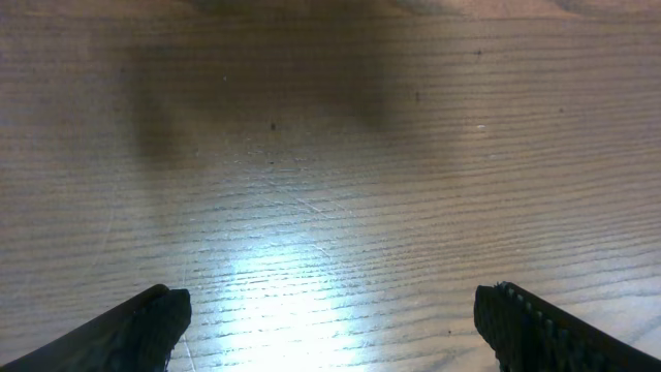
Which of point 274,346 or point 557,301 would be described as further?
point 557,301

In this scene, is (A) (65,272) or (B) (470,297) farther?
(B) (470,297)

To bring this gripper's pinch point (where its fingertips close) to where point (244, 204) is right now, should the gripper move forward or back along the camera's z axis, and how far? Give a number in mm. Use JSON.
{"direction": "forward", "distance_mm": 54}

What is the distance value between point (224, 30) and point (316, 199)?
3.19 inches

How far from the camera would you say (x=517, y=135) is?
0.176 metres

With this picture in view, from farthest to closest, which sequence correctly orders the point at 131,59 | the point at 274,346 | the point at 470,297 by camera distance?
the point at 470,297, the point at 274,346, the point at 131,59

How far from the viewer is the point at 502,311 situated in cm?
8.7

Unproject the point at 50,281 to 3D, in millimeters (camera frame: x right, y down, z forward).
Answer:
(-116, 39, 136)

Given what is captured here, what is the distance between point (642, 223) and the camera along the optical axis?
209mm

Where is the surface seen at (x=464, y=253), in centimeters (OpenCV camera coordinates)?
(7.1, 3.6, 18.1)

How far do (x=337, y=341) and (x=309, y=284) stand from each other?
0.036m

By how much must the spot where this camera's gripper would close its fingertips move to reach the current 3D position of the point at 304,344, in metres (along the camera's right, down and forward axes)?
(-0.014, 0.046, 0.073)

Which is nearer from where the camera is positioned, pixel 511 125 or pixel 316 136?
pixel 316 136

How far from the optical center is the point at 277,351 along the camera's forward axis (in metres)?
0.166

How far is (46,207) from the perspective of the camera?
0.131 meters

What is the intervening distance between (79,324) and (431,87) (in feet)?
0.621

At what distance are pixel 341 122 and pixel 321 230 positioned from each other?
51mm

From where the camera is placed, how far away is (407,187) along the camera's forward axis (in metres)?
0.166

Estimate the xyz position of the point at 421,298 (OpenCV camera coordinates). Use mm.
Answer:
(48, 60, 180)

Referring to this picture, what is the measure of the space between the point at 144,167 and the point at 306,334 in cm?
10.8

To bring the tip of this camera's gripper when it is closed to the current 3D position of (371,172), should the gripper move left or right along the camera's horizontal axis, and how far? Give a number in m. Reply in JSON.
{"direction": "right", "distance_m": 0.019}

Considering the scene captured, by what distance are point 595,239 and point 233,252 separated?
0.210 meters

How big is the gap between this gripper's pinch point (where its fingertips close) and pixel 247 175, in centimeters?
7.4

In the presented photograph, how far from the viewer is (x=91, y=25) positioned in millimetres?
124

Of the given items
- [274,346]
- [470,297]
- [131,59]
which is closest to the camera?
[131,59]

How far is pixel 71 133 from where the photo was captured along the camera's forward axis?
0.129 meters

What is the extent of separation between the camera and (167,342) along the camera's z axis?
91 millimetres
